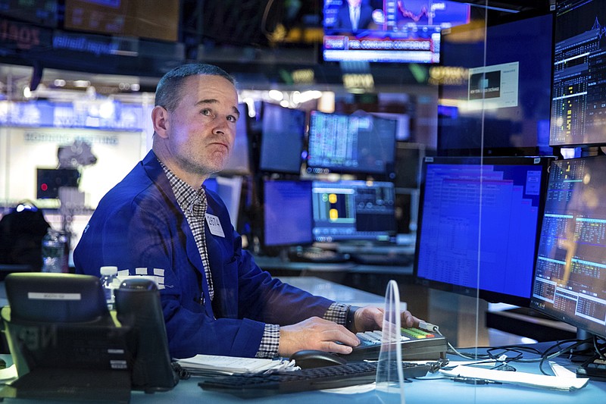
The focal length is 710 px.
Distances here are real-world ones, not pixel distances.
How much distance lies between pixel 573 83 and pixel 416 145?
3.40 metres

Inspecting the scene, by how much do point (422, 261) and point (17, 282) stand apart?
1374 mm

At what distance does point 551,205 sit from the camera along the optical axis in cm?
185

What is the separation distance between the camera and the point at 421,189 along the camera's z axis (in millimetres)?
2354

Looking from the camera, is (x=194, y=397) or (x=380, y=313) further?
(x=380, y=313)

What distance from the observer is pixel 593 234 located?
1589mm

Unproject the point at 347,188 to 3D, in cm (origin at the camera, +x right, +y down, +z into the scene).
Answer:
(29, -9, 471)

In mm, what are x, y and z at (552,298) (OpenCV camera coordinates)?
(623, 240, 1769)

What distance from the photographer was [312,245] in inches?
166

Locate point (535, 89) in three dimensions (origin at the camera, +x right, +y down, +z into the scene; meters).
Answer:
(0.72, -0.35, 2.20)

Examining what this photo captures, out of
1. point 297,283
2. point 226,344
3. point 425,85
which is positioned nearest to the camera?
point 226,344

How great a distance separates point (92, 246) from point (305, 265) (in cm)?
231

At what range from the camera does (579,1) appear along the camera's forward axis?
189 cm

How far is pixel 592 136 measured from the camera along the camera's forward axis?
1.80 metres

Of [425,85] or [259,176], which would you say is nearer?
[259,176]

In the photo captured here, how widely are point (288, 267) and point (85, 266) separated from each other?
205 centimetres

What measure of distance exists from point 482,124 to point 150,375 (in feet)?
4.82

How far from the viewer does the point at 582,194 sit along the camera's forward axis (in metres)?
1.67

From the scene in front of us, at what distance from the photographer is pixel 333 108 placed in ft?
17.2

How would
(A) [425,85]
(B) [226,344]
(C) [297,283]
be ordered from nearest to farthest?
(B) [226,344] → (C) [297,283] → (A) [425,85]

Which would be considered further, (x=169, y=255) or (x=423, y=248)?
(x=423, y=248)

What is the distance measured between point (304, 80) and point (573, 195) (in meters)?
3.49

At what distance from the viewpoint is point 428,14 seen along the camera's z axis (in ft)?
9.96
